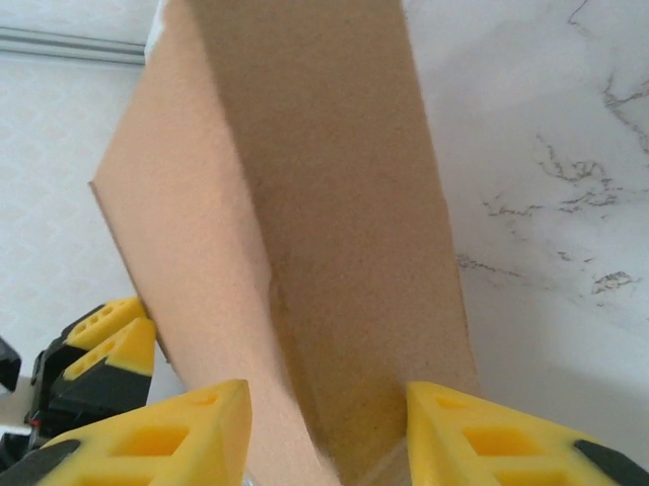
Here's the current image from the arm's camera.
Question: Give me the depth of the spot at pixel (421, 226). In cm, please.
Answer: 10.3

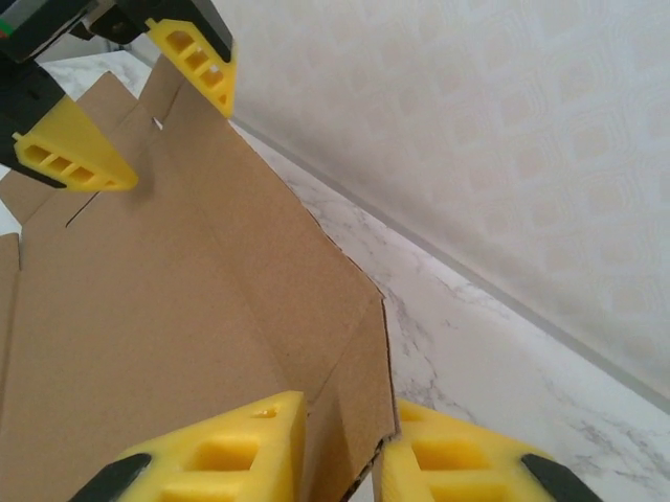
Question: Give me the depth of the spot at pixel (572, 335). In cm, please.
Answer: 38.9

